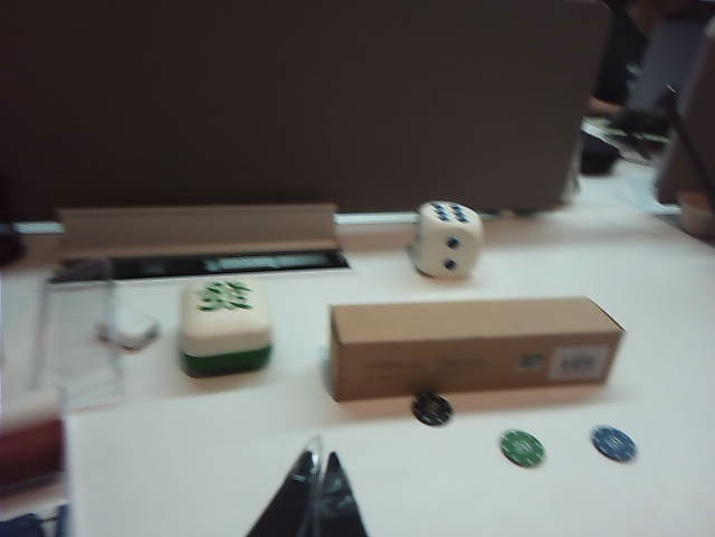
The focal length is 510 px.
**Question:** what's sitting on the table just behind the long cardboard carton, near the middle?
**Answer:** a white die

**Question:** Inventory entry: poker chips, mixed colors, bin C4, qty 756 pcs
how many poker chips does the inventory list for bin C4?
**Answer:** The inventory lists 756 pcs of poker chips in bin C4.

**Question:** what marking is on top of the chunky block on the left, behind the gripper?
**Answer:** a green Chinese character

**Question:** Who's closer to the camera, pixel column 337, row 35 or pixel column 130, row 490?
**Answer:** pixel column 130, row 490

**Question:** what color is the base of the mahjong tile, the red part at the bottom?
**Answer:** Green

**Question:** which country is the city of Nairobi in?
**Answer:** Kenya

